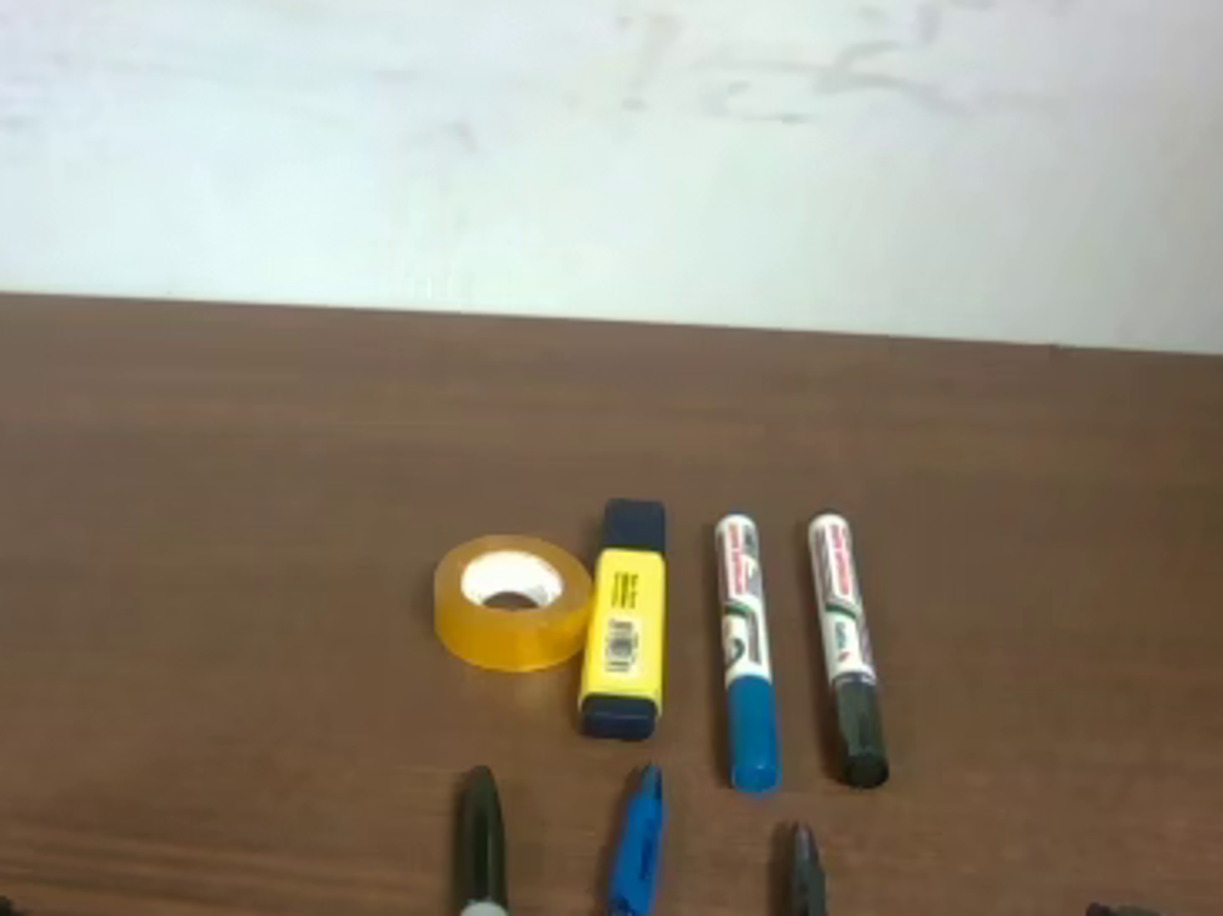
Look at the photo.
Question: Rotating the image by a full turn, which half holds the black pen at (810, 877), left or right?
Answer: Right.

Question: If the image is given a quarter turn clockwise, would the yellow tape roll end up below or above the black pen at (810, 877)?
Answer: Above.

Question: Which direction, left or right in the image, do you nudge the yellow tape roll to move it farther from the blue pen at (750, 693)?
Answer: Left.

